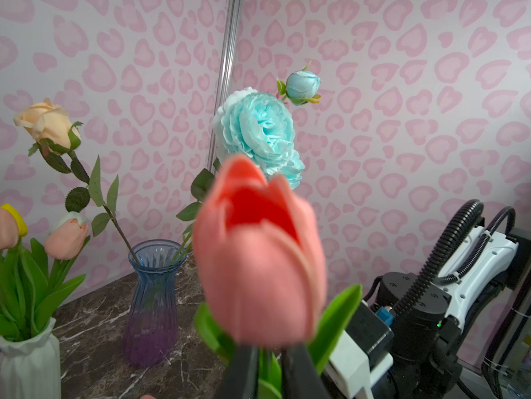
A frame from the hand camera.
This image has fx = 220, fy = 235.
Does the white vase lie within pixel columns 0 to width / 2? yes
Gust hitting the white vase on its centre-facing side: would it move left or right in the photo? left
